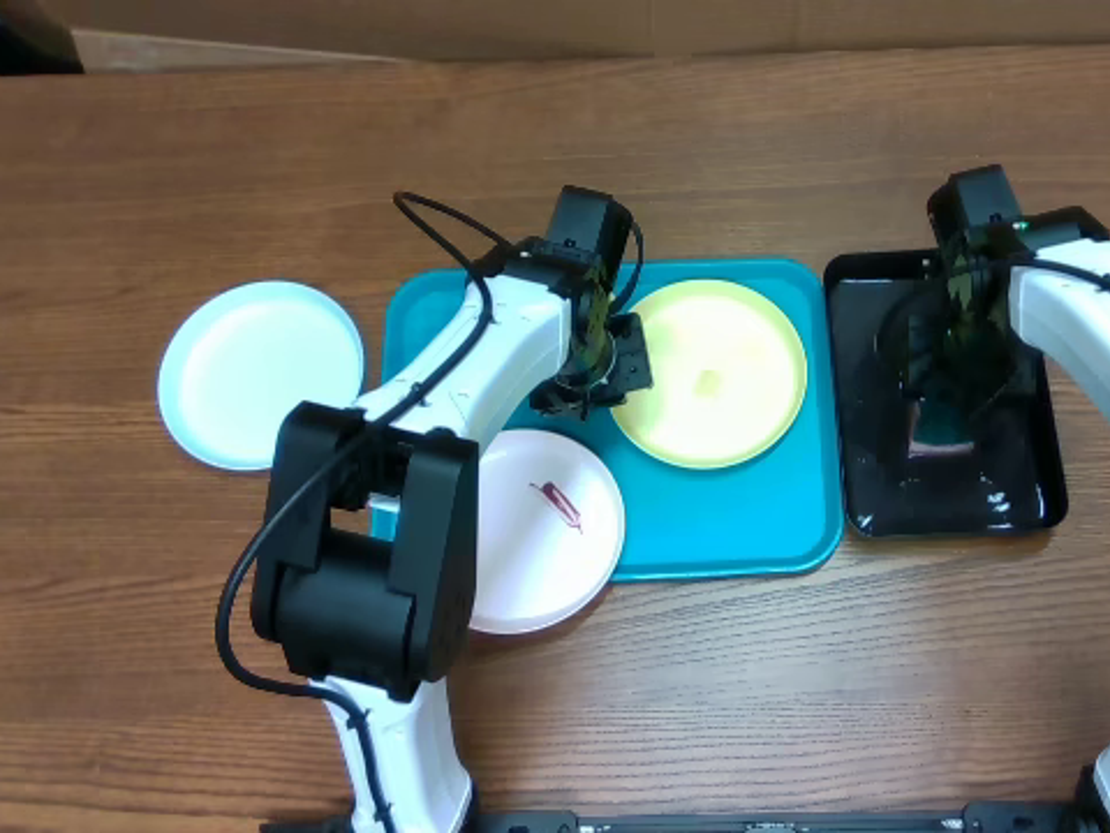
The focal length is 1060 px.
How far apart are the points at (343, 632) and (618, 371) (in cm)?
37.8
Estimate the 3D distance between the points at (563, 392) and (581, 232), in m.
0.154
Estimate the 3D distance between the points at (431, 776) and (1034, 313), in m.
0.456
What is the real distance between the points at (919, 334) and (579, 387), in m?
0.273
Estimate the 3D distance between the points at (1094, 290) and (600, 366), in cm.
35.8
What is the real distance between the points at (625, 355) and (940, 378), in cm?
25.0
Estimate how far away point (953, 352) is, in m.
0.802
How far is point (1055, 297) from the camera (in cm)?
61.3
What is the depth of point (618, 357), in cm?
82.8
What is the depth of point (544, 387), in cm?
85.4
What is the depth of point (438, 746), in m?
0.630
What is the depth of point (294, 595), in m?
0.504
